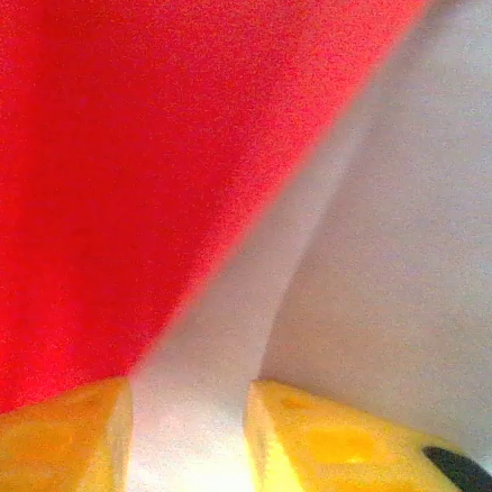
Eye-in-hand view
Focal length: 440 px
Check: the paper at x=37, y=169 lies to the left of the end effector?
yes
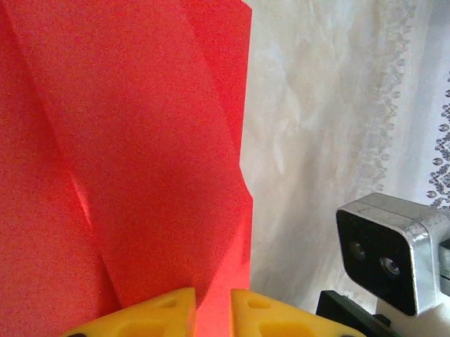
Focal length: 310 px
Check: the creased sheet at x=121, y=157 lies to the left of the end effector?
yes
